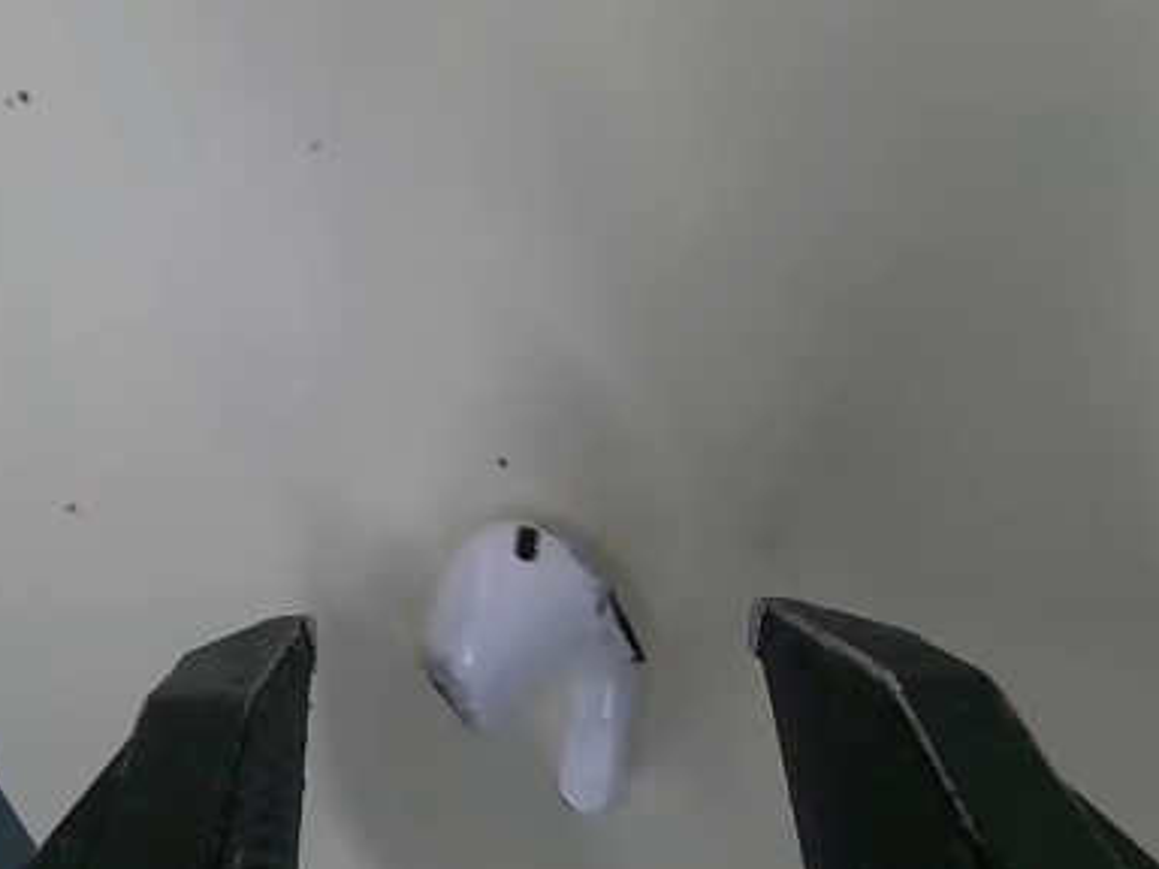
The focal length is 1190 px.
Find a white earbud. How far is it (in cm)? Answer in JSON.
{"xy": [529, 617], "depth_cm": 10.7}
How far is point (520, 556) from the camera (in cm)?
10.6
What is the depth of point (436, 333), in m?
0.105
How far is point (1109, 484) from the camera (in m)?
0.102
